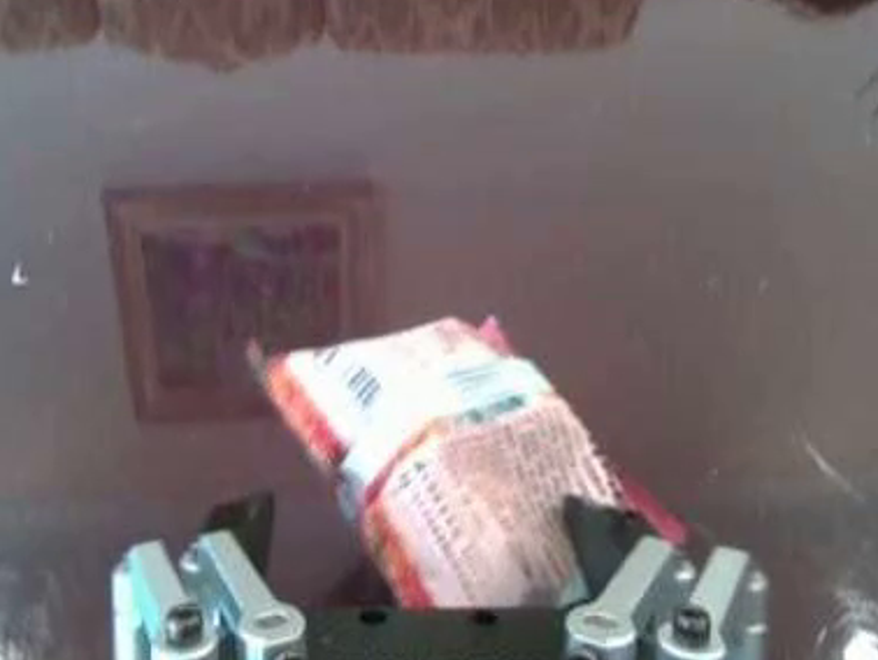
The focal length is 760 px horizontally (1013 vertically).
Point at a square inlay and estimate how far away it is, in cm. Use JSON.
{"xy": [245, 293], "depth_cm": 35.5}
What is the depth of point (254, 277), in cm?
36.5
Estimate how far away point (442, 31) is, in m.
0.592
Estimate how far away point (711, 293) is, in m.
0.365
